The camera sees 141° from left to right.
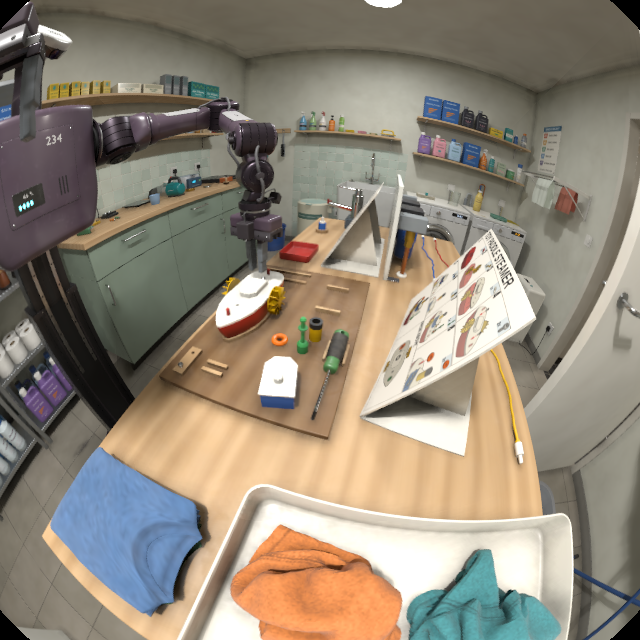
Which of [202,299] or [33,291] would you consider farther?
[202,299]

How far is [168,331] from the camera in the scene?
1680 mm

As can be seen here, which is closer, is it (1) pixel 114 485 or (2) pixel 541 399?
(1) pixel 114 485

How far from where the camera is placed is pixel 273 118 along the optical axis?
7.839 feet

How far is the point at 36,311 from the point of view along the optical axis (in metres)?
0.369

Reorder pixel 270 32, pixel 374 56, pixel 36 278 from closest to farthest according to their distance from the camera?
pixel 36 278 < pixel 270 32 < pixel 374 56

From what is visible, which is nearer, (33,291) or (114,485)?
(114,485)

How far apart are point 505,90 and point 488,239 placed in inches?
116.04

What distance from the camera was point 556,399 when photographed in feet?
1.876

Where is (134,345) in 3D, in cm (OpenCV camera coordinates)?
(-112.2, 15.4, 129.3)

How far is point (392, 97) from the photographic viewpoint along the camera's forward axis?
1958 millimetres

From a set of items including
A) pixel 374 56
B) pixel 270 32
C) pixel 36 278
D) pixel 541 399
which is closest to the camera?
pixel 36 278

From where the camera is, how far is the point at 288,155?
2.638 metres

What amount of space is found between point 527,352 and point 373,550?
2304 mm

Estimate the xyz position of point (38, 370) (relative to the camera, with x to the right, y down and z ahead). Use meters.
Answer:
(-1.700, 0.305, 0.882)

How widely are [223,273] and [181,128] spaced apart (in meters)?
1.755

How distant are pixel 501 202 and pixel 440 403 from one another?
297.3 centimetres

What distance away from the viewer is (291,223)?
3152 millimetres

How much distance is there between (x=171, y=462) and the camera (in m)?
0.306

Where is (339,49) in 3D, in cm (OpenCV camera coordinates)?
(21.1, -293.2, 171.9)

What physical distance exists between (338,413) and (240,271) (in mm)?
2367

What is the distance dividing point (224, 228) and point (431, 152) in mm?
2247

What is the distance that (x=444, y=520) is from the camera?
8.21 inches
